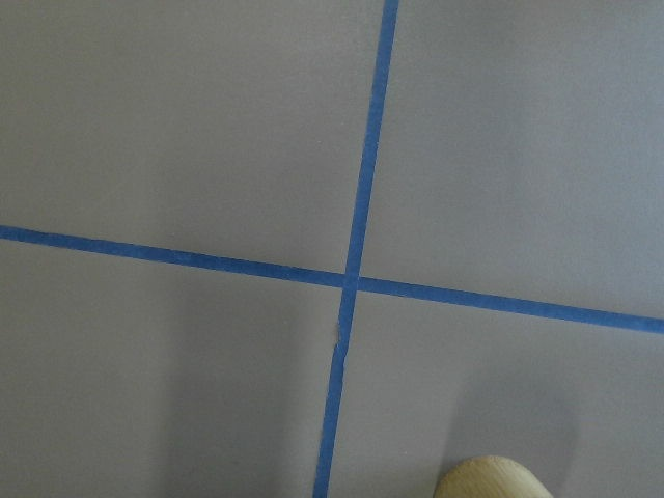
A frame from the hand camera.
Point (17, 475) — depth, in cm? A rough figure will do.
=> 34 cm.
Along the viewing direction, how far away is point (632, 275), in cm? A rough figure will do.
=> 33 cm.
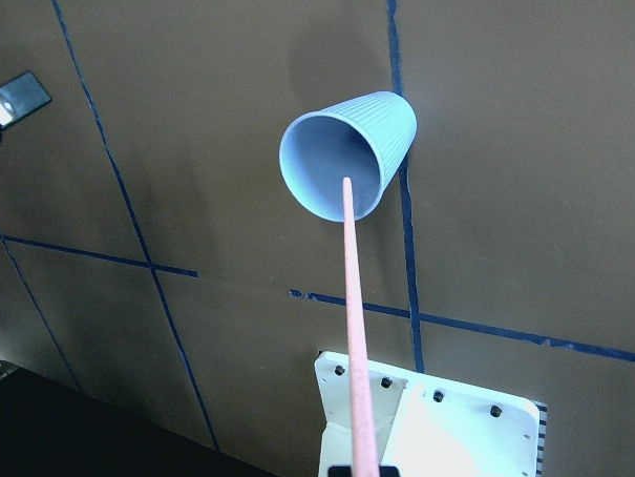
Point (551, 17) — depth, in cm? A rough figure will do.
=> 32 cm.
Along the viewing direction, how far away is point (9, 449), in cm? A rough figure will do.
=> 100 cm.
